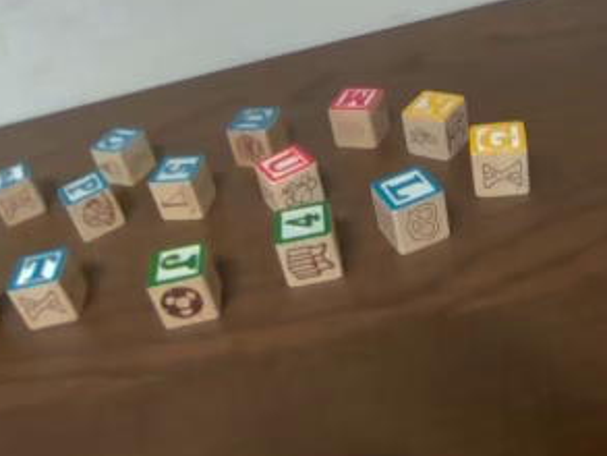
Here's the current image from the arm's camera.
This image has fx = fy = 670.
Question: Measuring how far the block @ (407, 193) is from the cube @ (305, 224), with the tape's end hooked on the cube @ (305, 224), which way does the tape run across the photo: left or right?
Answer: right

Question: To push the cube @ (305, 224) toward the block @ (407, 193), which side of the cube @ (305, 224) does my hand go on, left or right, from the camera's view?
Answer: left

